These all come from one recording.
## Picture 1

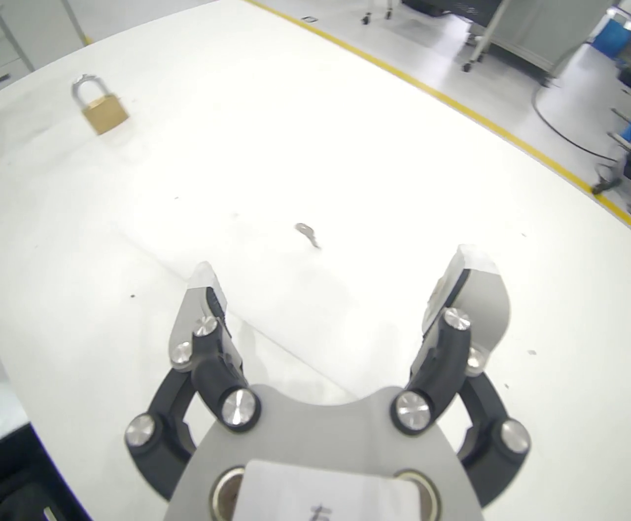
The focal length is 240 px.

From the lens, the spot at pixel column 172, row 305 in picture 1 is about twenty centimetres away.
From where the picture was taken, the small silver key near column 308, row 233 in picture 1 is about twenty-three centimetres away.
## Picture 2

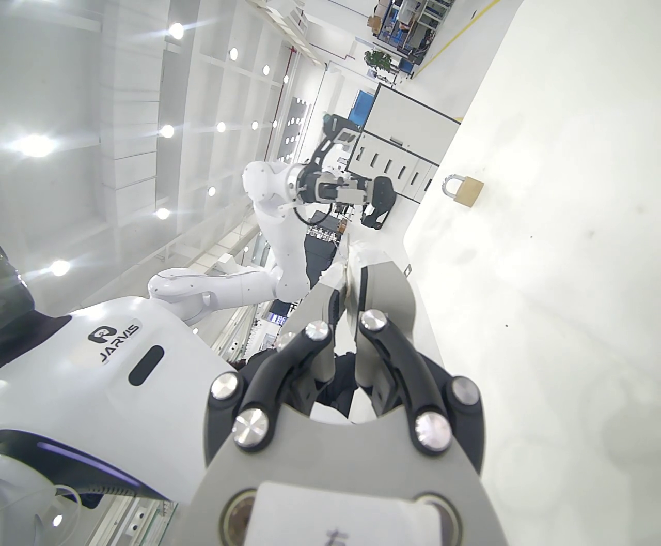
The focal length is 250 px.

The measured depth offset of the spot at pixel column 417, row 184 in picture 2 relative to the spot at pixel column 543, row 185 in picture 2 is one hundred seventy-two centimetres.
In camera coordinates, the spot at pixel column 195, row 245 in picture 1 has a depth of twenty-two centimetres.
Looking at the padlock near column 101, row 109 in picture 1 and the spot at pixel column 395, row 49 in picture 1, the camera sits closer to the padlock near column 101, row 109 in picture 1.
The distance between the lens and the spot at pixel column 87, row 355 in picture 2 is thirty-two centimetres.
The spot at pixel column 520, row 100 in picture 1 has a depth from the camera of one hundred eighty-six centimetres.
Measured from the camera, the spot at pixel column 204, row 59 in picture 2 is three hundred fifty-six centimetres away.
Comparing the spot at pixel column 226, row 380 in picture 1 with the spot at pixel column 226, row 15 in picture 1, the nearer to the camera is the spot at pixel column 226, row 380 in picture 1.
